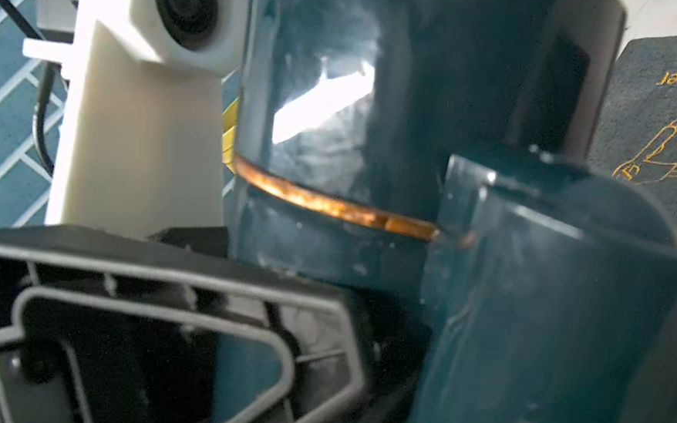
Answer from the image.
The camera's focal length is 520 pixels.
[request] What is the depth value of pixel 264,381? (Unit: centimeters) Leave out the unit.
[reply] 8.6
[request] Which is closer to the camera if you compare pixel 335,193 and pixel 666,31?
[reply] pixel 335,193
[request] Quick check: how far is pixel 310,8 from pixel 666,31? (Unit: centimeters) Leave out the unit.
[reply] 47.3
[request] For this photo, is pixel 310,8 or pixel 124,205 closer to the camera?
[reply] pixel 310,8
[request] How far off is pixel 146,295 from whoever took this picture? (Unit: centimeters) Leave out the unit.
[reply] 9.4
